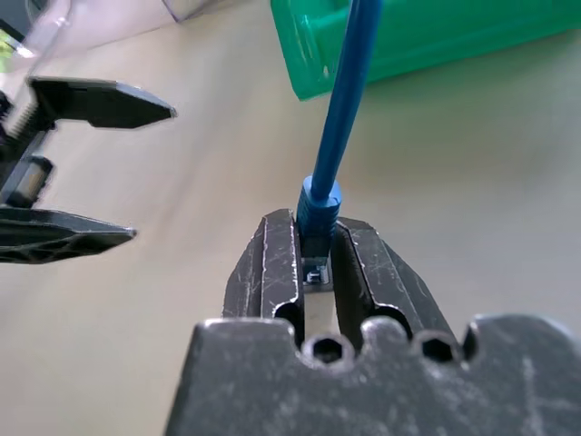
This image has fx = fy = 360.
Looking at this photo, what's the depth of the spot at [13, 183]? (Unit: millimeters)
162 millimetres
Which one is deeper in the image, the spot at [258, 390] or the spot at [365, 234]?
The spot at [365, 234]
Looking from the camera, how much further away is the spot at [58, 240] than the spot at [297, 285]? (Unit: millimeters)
80 millimetres
